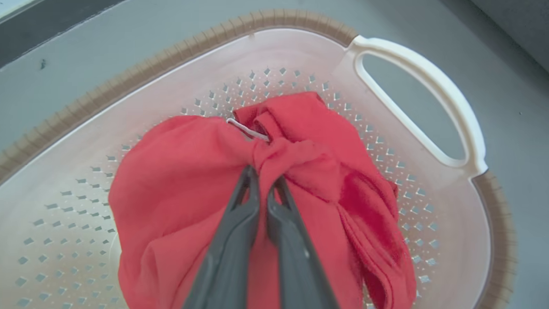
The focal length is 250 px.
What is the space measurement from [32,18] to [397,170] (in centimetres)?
43.3

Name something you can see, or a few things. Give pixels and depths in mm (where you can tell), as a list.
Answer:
- basket (83, 104): 135 mm
- red clothing (171, 209)

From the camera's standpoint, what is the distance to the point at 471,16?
402 mm

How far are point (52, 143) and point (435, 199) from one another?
0.25 m

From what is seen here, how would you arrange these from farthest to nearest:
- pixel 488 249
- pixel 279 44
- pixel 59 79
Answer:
pixel 59 79
pixel 279 44
pixel 488 249

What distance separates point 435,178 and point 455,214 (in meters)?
0.03

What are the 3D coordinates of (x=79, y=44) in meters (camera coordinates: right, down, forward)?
(-0.241, -0.137, 0.291)

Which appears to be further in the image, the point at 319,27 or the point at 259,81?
the point at 259,81

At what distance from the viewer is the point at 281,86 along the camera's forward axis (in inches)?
8.68

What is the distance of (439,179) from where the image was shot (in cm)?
17.4

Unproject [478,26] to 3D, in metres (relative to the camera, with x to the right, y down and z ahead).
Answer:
(0.319, -0.200, 0.400)

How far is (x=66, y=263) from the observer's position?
0.17 metres

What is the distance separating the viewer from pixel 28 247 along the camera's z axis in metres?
0.15

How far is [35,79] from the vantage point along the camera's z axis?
0.889 ft

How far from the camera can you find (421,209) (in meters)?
0.19

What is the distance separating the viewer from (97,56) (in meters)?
0.29

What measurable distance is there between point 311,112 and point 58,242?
0.701 ft

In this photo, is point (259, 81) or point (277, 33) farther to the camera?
point (259, 81)
